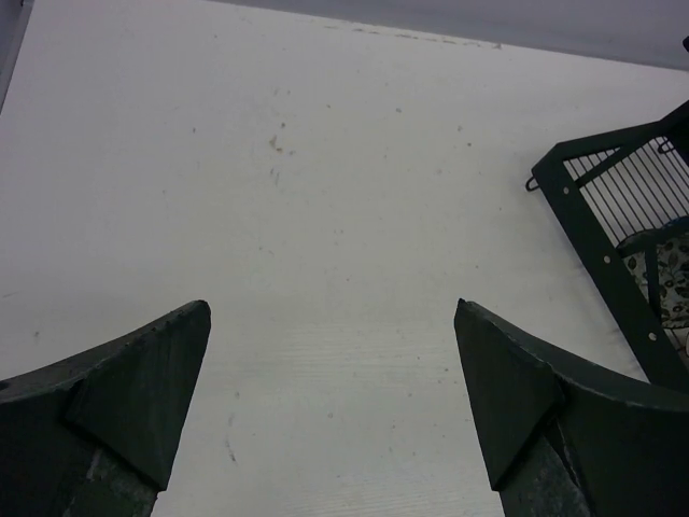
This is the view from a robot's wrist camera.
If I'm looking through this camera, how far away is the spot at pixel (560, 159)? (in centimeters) Somewhere near 52.2 cm.
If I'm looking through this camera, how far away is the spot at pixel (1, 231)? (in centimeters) Somewhere near 41.3 cm.
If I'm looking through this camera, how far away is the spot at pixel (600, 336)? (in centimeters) Somewhere near 51.2 cm.
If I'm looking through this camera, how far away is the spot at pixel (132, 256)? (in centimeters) Somewhere near 43.0 cm.
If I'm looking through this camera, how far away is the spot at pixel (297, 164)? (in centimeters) Somewhere near 51.4 cm.
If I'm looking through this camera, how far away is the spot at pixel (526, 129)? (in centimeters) Somewhere near 62.1 cm.
